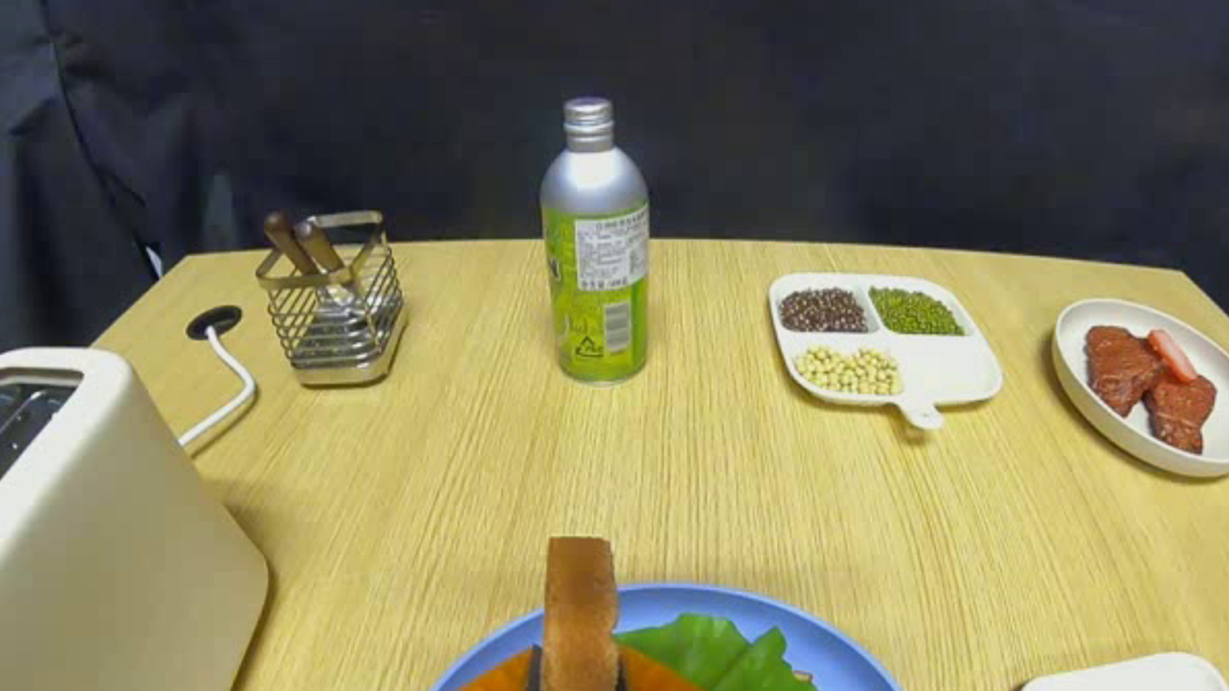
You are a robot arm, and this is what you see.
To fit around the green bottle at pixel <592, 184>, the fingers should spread 61 mm.
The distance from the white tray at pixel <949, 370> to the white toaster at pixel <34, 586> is 512 mm.
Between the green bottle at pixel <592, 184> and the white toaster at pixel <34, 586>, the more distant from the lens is the green bottle.
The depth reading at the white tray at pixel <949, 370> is 417 mm.
